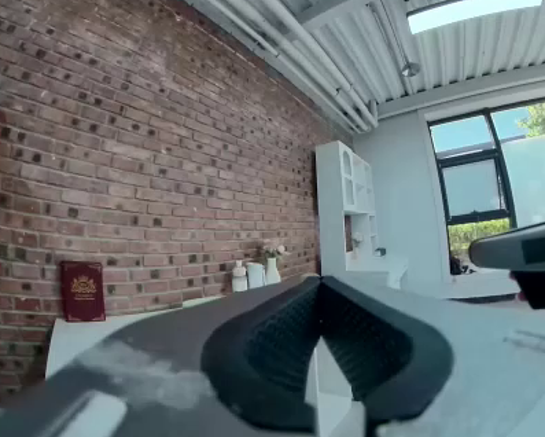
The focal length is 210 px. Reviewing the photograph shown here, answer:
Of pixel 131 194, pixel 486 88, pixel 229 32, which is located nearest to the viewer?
pixel 131 194

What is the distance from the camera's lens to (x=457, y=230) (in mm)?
2019

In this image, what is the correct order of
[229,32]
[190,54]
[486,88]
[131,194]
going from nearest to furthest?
[131,194] → [190,54] → [229,32] → [486,88]

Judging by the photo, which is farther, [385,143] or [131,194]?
[385,143]

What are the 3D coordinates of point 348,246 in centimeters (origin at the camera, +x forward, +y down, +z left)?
(209.6, 31.5, -77.5)

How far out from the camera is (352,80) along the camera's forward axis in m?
1.879

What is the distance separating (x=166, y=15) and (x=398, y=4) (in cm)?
176.8

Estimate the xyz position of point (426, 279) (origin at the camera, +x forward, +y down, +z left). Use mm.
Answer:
(2084, 827, -1780)

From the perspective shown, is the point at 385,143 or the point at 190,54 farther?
the point at 385,143

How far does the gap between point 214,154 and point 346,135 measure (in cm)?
216.2

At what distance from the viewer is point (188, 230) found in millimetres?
1054

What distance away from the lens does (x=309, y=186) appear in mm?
1844

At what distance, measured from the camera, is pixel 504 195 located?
1600 millimetres

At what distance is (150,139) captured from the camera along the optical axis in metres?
0.900

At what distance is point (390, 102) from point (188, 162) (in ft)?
9.065

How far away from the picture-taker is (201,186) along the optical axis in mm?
1107

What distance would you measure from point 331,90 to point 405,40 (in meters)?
0.935

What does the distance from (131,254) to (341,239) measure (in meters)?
1.409

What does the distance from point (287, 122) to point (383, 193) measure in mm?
1634

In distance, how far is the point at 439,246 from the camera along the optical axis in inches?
78.61

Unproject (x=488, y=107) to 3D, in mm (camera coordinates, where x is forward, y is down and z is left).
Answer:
(1568, -1358, -2860)

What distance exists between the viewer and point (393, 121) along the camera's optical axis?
2.357 meters

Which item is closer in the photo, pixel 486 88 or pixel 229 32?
pixel 229 32
